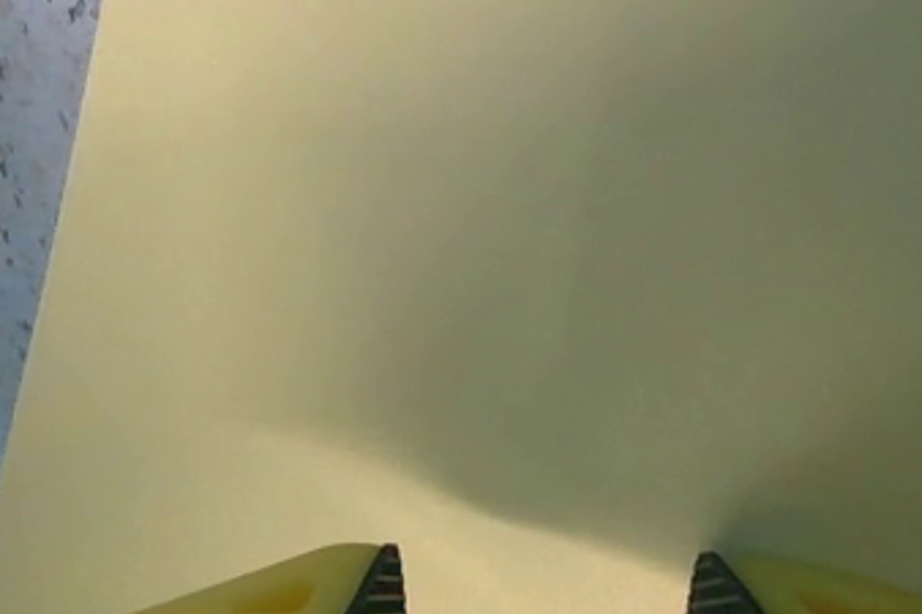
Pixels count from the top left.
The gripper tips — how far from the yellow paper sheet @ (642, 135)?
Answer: Roughly 0.041 m.
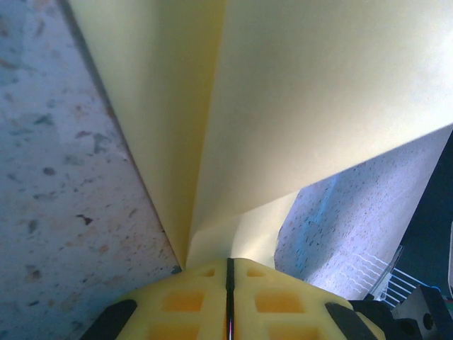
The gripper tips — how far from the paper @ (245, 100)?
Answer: Roughly 0.057 m.
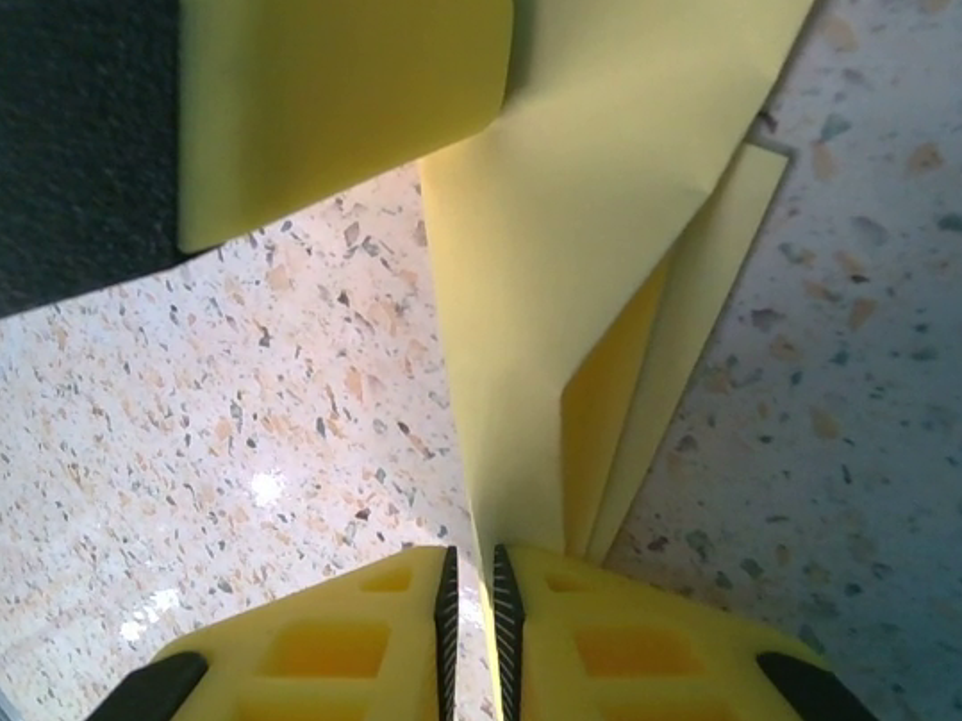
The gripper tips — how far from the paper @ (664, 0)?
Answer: Roughly 0.073 m.
